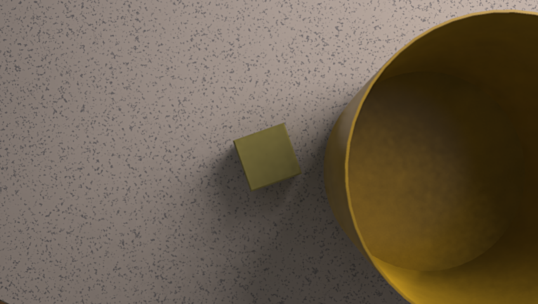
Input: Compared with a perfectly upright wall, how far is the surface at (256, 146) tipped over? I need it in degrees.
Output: 90 deg
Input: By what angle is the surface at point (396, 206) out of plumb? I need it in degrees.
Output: 90 deg
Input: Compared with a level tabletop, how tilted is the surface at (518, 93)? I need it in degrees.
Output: 87 deg
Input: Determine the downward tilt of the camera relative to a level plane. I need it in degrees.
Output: 88 deg
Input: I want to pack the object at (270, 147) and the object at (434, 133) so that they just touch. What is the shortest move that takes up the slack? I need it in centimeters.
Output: 1.7 cm
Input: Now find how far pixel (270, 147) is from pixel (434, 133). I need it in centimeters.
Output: 13.0 cm
